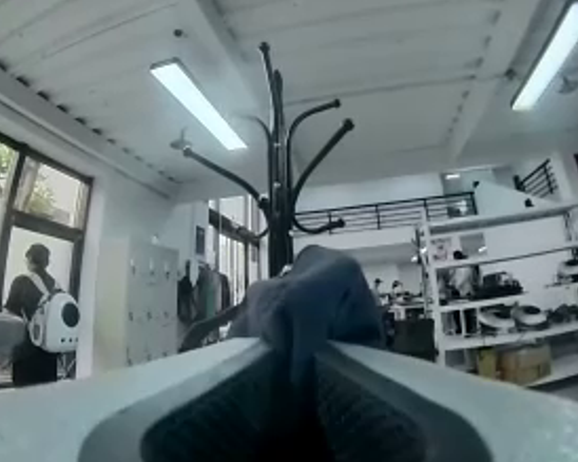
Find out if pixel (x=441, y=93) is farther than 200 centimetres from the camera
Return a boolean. True
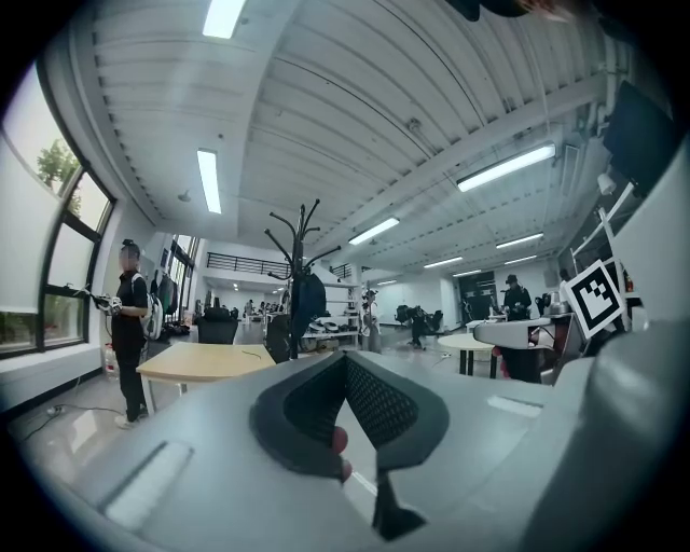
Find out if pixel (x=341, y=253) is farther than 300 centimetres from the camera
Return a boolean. True
